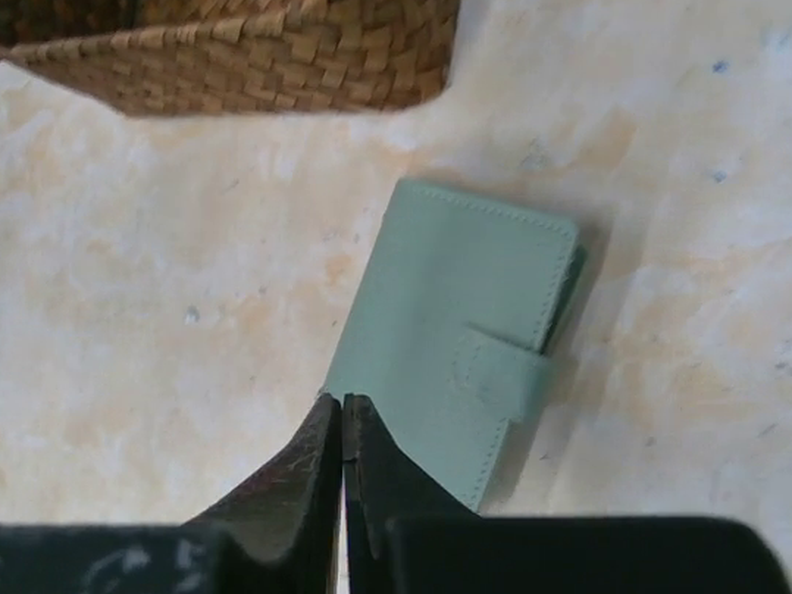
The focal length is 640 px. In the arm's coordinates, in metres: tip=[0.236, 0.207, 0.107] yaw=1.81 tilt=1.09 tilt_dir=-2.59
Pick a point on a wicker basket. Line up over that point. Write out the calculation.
Wicker basket: at (178, 37)
Where the gripper would land: (455, 406)
Gap right in the picture ≈ -0.069 m
Gap up in the picture ≈ 0.119 m
Picture right, in the arm's axes = (cos(yaw), sin(yaw)) = (cos(1.81), sin(1.81)) = (-0.237, 0.972)
Picture up, in the arm's axes = (-sin(yaw), cos(yaw)) = (-0.972, -0.237)
Move = gap right · picture right + gap up · picture up = -0.069 · (-0.237, 0.972) + 0.119 · (-0.972, -0.237) = (-0.099, -0.095) m
Target = tip + move = (0.236, 0.207) + (-0.099, -0.095) = (0.137, 0.112) m
Distance to move = √((-0.099)² + (-0.095)²) = 0.137 m
Already lined up (within 0.02 m)? 0.137 ≥ 0.02, so no
